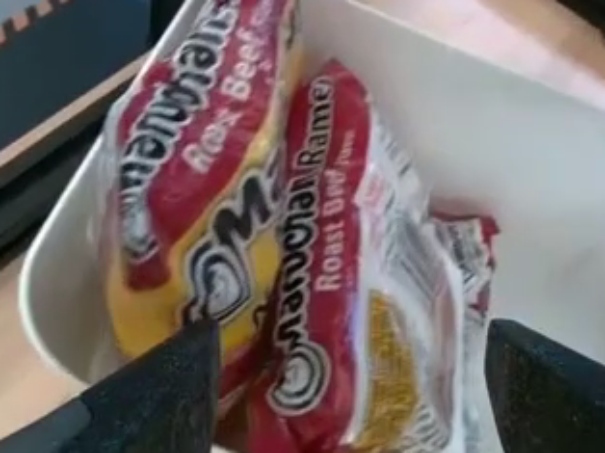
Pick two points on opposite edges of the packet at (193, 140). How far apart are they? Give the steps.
Physical span ~ 3.4 cm
Edges: (107, 131), (280, 149)
Span in pixels = sqrt((280 - 107)**2 + (149 - 131)**2) = 174 px
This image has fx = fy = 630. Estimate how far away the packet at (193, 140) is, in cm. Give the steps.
Depth = focal length * physical span / span in pixels = 630 * 3.4 / 174 = 12.3 cm
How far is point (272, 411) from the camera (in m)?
0.132
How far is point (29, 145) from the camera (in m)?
0.209
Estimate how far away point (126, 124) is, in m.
0.121
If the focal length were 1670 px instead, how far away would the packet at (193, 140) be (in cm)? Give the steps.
Depth = focal length * physical span / span in pixels = 1670 * 3.4 / 174 = 32.6 cm
